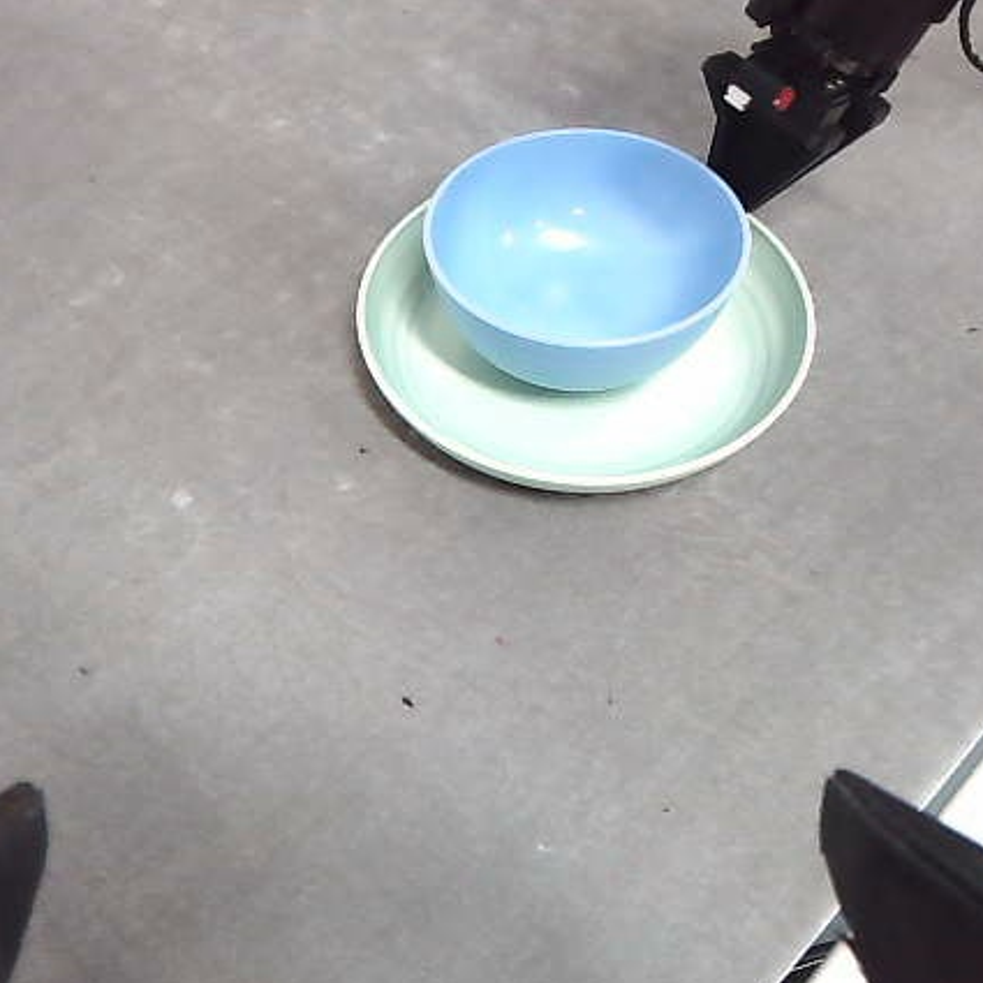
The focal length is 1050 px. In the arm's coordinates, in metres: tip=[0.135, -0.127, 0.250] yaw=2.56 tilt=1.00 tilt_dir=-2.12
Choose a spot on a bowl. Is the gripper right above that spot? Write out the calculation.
Bowl: at (588, 250)
Where the gripper would land: below the image
Gap right in the image: about 0.059 m
Gap up in the image: about 0.360 m
Image right, in the arm's axes = (cos(yaw), sin(yaw)) = (cos(2.56), sin(2.56)) = (-0.836, 0.549)
Image up, in the arm's axes = (-sin(yaw), cos(yaw)) = (-0.549, -0.836)
Move = gap right * image right + gap up * image up = 0.059 * (-0.836, 0.549) + 0.360 * (-0.549, -0.836) = (-0.247, -0.269) m
Target = tip + move = (0.135, -0.127) + (-0.247, -0.269) = (-0.112, -0.396) m
Length of the move = sqrt((-0.247)^2 + (-0.269)^2) = 0.365 m
Lined up (within 0.02 m)? 0.365 >= 0.02, so no
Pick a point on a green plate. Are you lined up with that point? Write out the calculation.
Green plate: at (660, 431)
Where the gripper would land: below the image
Gap right in the image: about 0.081 m
Gap up in the image: about 0.254 m
Image right, in the arm's axes = (cos(yaw), sin(yaw)) = (cos(2.56), sin(2.56)) = (-0.836, 0.549)
Image up, in the arm's axes = (-sin(yaw), cos(yaw)) = (-0.549, -0.836)
Move = gap right * image right + gap up * image up = 0.081 * (-0.836, 0.549) + 0.254 * (-0.549, -0.836) = (-0.207, -0.168) m
Target = tip + move = (0.135, -0.127) + (-0.207, -0.168) = (-0.072, -0.295) m
Length of the move = sqrt((-0.207)^2 + (-0.168)^2) = 0.267 m
Lined up (within 0.02 m)? 0.267 >= 0.02, so no
